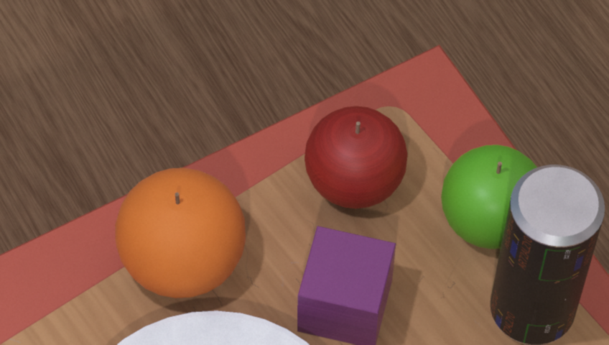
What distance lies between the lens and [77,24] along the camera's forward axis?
213.6 centimetres

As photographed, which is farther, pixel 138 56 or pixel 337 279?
pixel 138 56

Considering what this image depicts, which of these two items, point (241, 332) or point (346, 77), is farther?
point (346, 77)

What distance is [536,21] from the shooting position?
2.14m

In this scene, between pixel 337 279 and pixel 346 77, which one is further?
pixel 346 77

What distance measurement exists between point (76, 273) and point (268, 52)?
3.058ft

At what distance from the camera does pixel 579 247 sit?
1081 millimetres

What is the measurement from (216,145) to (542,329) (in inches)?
36.69

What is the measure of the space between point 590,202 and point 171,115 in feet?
3.41

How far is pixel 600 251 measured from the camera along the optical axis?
2.00 metres

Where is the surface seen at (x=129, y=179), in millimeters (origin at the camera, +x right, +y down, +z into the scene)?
(-184, 7, 2035)

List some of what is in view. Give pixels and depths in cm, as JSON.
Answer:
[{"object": "can", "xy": [546, 253], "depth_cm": 108.4}]

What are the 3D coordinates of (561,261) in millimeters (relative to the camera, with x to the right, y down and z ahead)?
(145, 50, 1091)

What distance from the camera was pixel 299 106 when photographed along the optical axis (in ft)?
6.84

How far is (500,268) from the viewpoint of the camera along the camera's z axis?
114.2 cm

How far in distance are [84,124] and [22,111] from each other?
0.07 m

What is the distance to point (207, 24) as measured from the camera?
2137 mm

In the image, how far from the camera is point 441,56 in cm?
130.0
